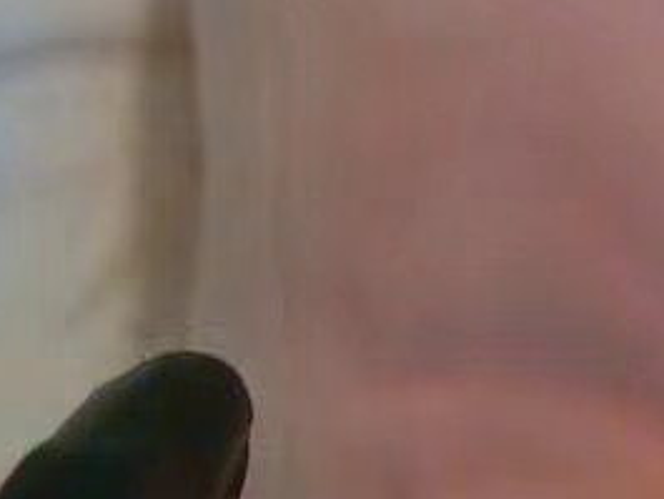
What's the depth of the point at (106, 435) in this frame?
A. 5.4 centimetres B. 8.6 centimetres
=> B
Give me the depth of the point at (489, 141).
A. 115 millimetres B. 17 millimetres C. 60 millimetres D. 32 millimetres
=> A
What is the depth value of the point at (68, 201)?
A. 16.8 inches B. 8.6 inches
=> B
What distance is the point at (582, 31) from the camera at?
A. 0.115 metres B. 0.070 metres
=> A
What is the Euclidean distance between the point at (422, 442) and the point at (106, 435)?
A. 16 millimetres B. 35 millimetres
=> B
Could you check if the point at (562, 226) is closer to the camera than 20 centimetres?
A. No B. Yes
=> B
